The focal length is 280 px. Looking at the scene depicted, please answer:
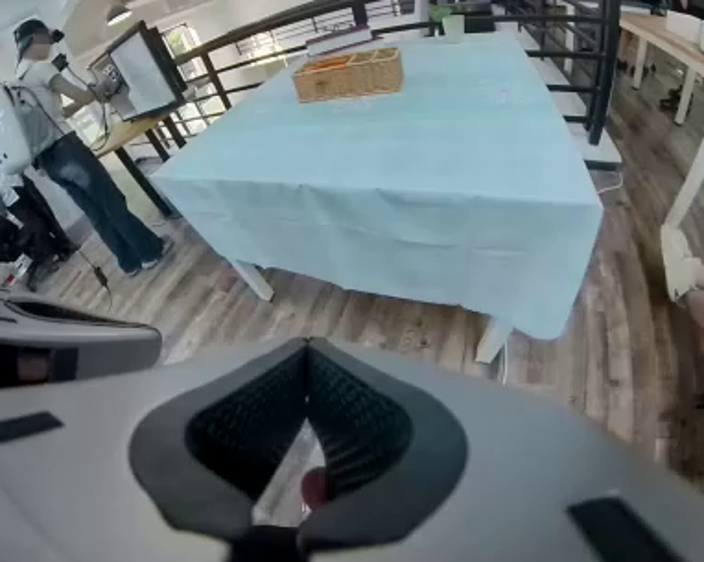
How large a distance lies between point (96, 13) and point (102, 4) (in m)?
0.193

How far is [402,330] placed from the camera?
1.050m

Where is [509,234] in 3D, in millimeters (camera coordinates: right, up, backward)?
(232, 58, -386)

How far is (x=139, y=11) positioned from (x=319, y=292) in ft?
19.239

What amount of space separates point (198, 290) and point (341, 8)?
169.3cm

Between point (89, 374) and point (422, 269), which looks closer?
point (89, 374)

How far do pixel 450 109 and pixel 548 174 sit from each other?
259 mm

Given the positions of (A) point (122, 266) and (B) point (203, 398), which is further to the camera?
(A) point (122, 266)

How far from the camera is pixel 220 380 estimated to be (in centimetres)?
7.9

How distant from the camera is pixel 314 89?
0.637 m

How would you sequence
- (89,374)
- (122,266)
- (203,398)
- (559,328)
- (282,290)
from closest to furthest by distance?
(203,398) < (89,374) < (559,328) < (282,290) < (122,266)

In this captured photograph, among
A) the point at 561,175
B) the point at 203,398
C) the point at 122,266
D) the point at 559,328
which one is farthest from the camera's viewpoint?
the point at 122,266

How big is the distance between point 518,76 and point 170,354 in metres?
1.631

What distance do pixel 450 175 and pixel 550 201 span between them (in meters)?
0.142

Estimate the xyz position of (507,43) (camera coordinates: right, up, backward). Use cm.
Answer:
(56.2, 74.7, -66.2)

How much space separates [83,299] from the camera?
1.504 metres

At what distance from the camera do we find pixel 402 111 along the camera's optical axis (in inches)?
20.56

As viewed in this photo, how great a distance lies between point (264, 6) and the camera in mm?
3677

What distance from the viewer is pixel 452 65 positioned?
2.044 feet

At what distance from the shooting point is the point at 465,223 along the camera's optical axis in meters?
0.398

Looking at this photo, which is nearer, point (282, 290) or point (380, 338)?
point (380, 338)

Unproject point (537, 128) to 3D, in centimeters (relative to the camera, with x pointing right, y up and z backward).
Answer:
(33.6, 24.5, -39.9)

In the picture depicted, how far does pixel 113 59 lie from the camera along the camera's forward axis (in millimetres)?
826
